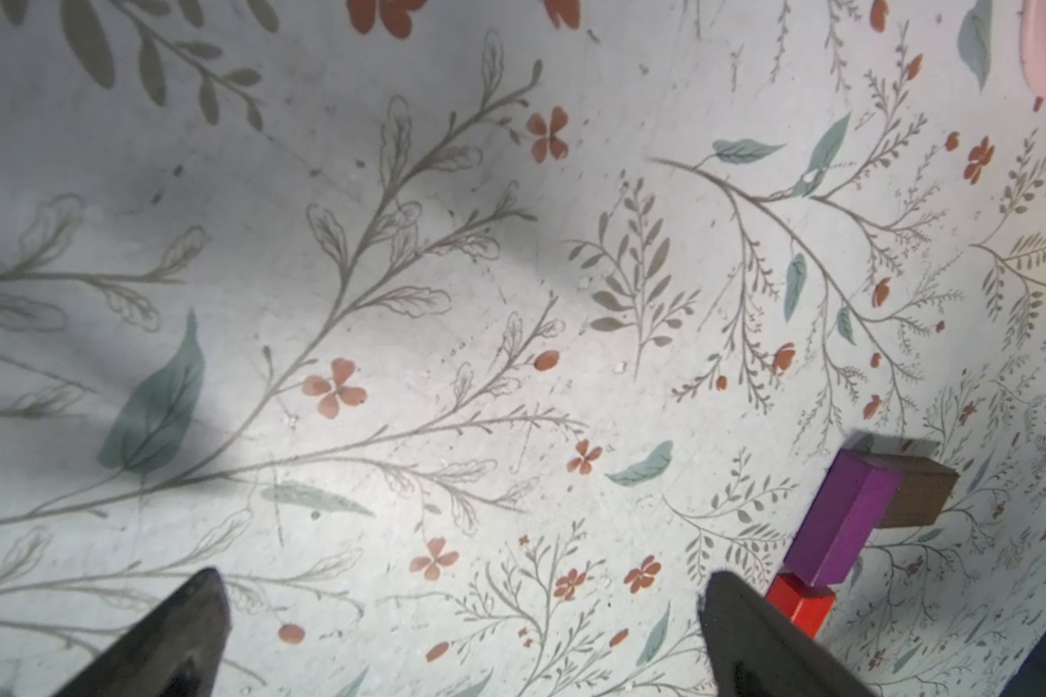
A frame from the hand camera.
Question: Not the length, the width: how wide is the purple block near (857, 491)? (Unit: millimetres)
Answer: I'd put it at 29 mm.

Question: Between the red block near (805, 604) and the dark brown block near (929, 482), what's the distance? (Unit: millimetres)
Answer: Close to 82 mm.

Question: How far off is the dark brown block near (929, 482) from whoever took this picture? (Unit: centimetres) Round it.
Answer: Depth: 23 cm.

